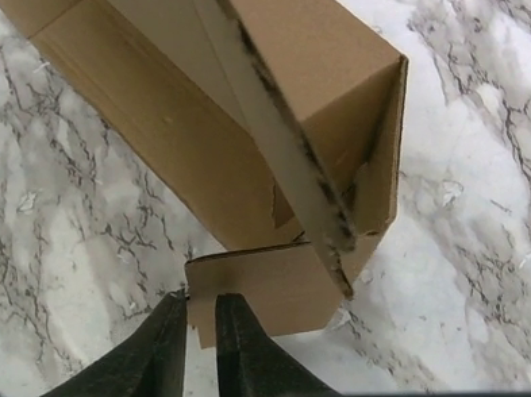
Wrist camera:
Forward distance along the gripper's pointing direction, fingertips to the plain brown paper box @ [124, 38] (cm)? The plain brown paper box @ [124, 38]: 16.2 centimetres.
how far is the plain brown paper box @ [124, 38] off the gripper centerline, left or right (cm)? About 4.0 centimetres to the left, I think.
